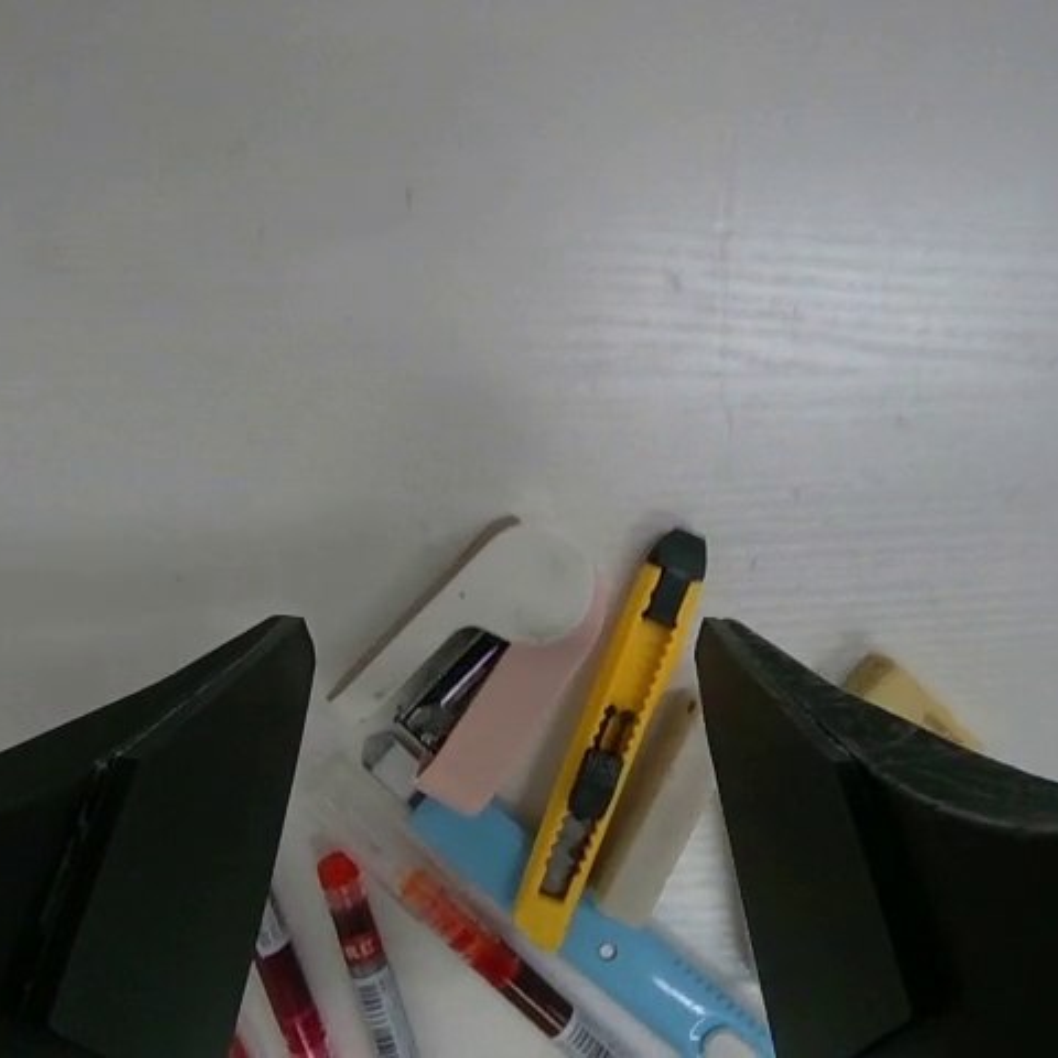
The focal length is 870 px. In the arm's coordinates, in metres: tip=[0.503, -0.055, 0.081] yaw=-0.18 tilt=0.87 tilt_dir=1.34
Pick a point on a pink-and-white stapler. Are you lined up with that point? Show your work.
Pink-and-white stapler: at (483, 651)
Going straight down, the gripper lands at: (497, 605)
Gap right in the image ~ -0.003 m
Gap up in the image ~ -0.010 m
Image right, in the arm's axes = (cos(yaw), sin(yaw)) = (cos(-0.18), sin(-0.18)) = (0.984, -0.179)
Image up, in the arm's axes = (-sin(yaw), cos(yaw)) = (0.179, 0.984)
Move = gap right * image right + gap up * image up = -0.003 * (0.984, -0.179) + (-0.010) * (0.179, 0.984) = (-0.005, -0.009) m
Target = tip + move = (0.503, -0.055) + (-0.005, -0.009) = (0.498, -0.064) m
Length of the move = sqrt((-0.005)**2 + (-0.009)**2) = 0.010 m
Lined up (within 0.02 m)? 0.010 < 0.02, so yes
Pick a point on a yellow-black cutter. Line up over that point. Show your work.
Yellow-black cutter: at (607, 739)
Going straight down, the gripper lands at: (497, 605)
Gap right in the image ~ 0.026 m
Gap up in the image ~ -0.034 m
Image right, in the arm's axes = (cos(yaw), sin(yaw)) = (cos(-0.18), sin(-0.18)) = (0.984, -0.179)
Image up, in the arm's axes = (-sin(yaw), cos(yaw)) = (0.179, 0.984)
Move = gap right * image right + gap up * image up = 0.026 * (0.984, -0.179) + (-0.034) * (0.179, 0.984) = (0.019, -0.038) m
Target = tip + move = (0.503, -0.055) + (0.019, -0.038) = (0.522, -0.093) m
Length of the move = sqrt(0.019**2 + (-0.038)**2) = 0.042 m
Lined up to begin with (within 0.02 m)? 0.042 >= 0.02, so no
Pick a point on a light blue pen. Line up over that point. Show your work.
Light blue pen: at (585, 940)
Going straight down, the gripper lands at: (497, 605)
Gap right in the image ~ 0.021 m
Gap up in the image ~ -0.085 m
Image right, in the arm's axes = (cos(yaw), sin(yaw)) = (cos(-0.18), sin(-0.18)) = (0.984, -0.179)
Image up, in the arm's axes = (-sin(yaw), cos(yaw)) = (0.179, 0.984)
Move = gap right * image right + gap up * image up = 0.021 * (0.984, -0.179) + (-0.085) * (0.179, 0.984) = (0.005, -0.087) m
Target = tip + move = (0.503, -0.055) + (0.005, -0.087) = (0.508, -0.142) m
Length of the move = sqrt(0.005**2 + (-0.087)**2) = 0.087 m
Lined up to begin with (within 0.02 m)? 0.087 >= 0.02, so no
